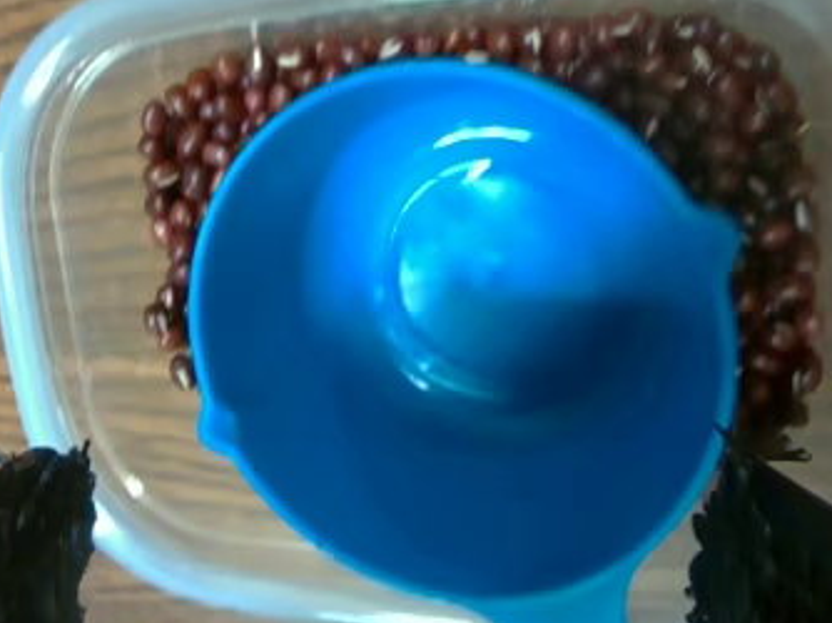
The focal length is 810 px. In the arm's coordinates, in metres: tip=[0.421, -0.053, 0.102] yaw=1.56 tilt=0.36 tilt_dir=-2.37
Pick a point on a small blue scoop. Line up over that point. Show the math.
Small blue scoop: at (467, 315)
Where the gripper would land: (496, 316)
Offset right in the image ≈ -0.006 m
Offset up in the image ≈ 0.000 m
Image right, in the arm's axes = (cos(yaw), sin(yaw)) = (cos(1.56), sin(1.56)) = (0.011, 1.000)
Image up, in the arm's axes = (-sin(yaw), cos(yaw)) = (-1.000, 0.011)
Move = offset right · image right + offset up · image up = -0.006 · (0.011, 1.000) + 0.000 · (-1.000, 0.011) = (0.000, -0.006) m
Goal = tip + move = (0.421, -0.053) + (0.000, -0.006) = (0.421, -0.059) m
Length of the move = √(0.000² + (-0.006)²) = 0.006 m
Lined up already (within 0.02 m)? 0.006 < 0.02, so yes
